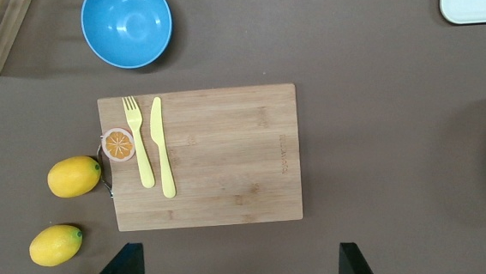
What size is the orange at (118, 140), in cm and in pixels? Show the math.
True span ≈ 5.6 cm
Opposite edges: (118, 128), (118, 161)
Apparent span = 161 − 128 = 33 px
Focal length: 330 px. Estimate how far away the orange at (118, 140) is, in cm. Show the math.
Distance = focal length × true span ÷ apparent span = 330 × 5.6 ÷ 33 = 56.0 cm
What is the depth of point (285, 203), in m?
0.574
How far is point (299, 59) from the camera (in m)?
0.548
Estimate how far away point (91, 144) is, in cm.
57.3
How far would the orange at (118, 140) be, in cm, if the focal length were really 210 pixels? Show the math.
Distance = focal length × true span ÷ apparent span = 210 × 5.6 ÷ 33 = 35.6 cm
